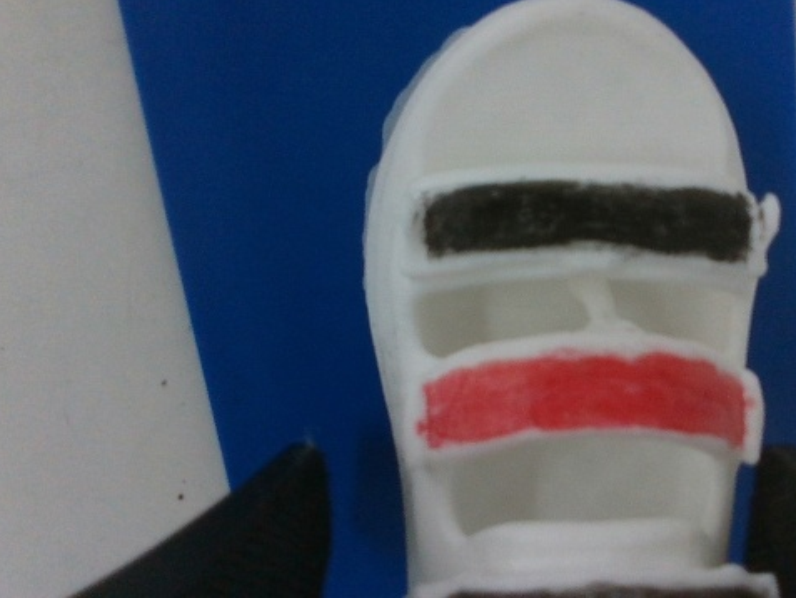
- Please state the horizontal and vertical adjustment that aligns the gripper's axis with the shoe. (in inches)
- 0.1 inches right, 1.9 inches up
